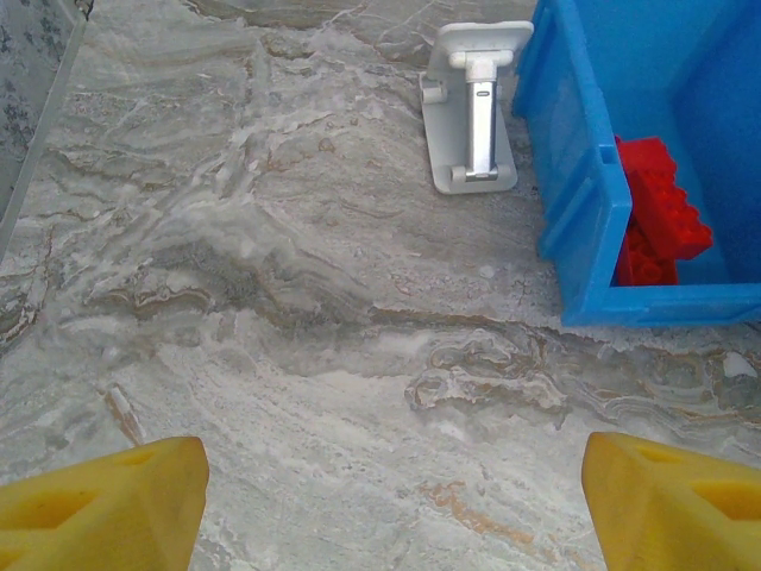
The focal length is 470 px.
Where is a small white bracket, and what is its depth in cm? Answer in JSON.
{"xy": [482, 48], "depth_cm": 31.5}
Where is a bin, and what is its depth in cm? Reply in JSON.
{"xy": [624, 68], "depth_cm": 38.7}
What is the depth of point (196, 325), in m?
0.32
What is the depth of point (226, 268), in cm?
34.0
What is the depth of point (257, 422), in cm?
29.7
